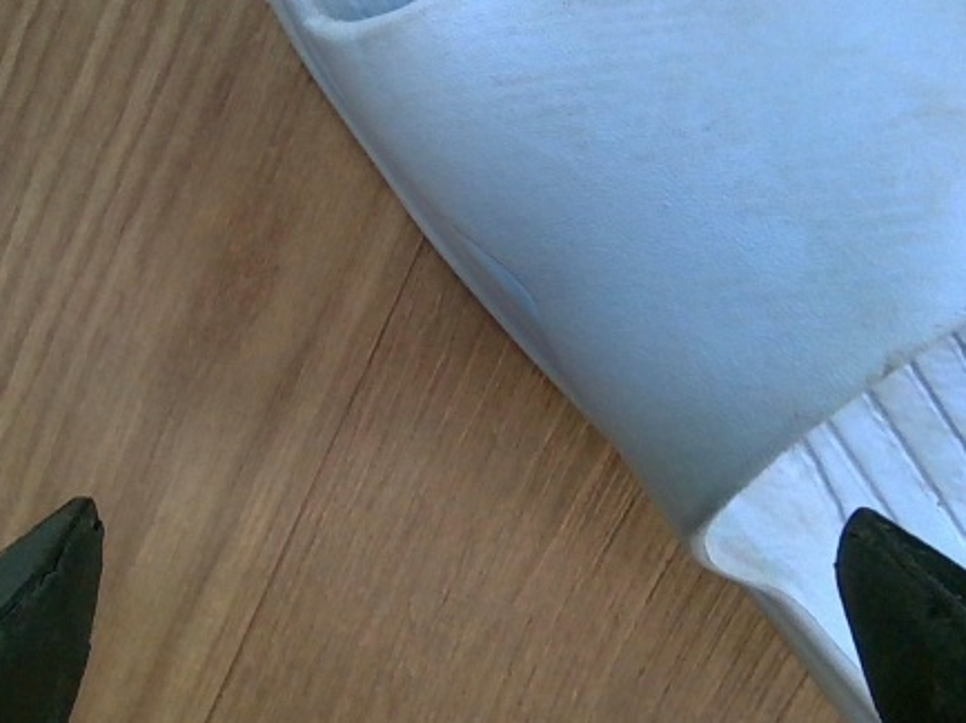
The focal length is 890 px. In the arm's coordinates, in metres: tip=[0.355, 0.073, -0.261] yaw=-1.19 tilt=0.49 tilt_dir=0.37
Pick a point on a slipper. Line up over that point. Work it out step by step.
Slipper: at (697, 65)
Where the gripper would land: (436, 436)
Gap right in the picture ≈ 0.026 m
Gap up in the picture ≈ 0.054 m
Picture right, in the arm's axes = (cos(yaw), sin(yaw)) = (cos(-1.19), sin(-1.19)) = (0.372, -0.928)
Picture up, in the arm's axes = (-sin(yaw), cos(yaw)) = (0.928, 0.372)
Move = gap right × picture right + gap up × picture up = 0.026 × (0.372, -0.928) + 0.054 × (0.928, 0.372) = (0.060, -0.004) m
Goal = tip + move = (0.355, 0.073) + (0.060, -0.004) = (0.415, 0.069) m
Distance to move = √(0.060² + (-0.004)²) = 0.060 m
Lined up before moving (within 0.02 m)? 0.060 ≥ 0.02, so no
